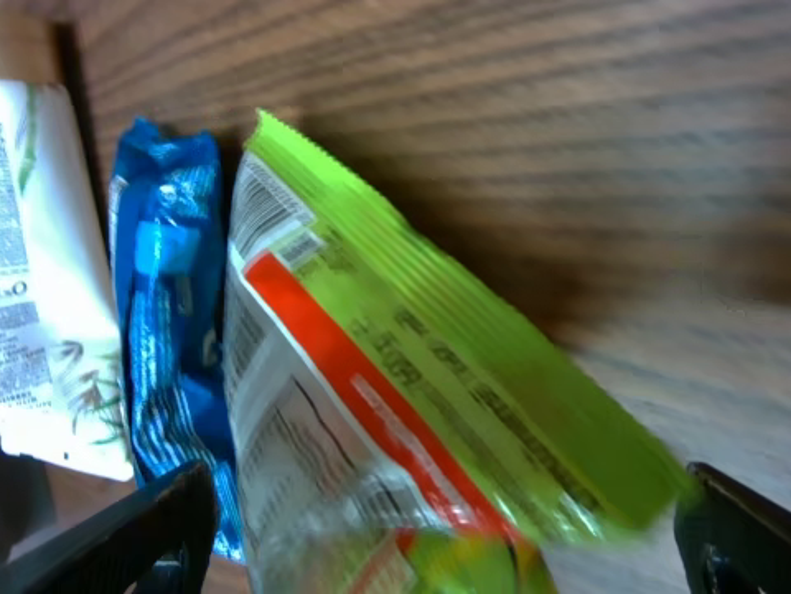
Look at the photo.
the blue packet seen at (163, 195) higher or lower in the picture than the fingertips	Higher.
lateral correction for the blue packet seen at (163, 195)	Left.
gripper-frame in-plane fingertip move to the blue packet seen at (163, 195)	0.094 m left, then 0.027 m up.
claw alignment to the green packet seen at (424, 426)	0.003 m left, then 0.009 m up.
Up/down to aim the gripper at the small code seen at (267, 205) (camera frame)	Up.
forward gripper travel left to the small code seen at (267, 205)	0.064 m.
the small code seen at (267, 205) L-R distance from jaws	0.046 m left.
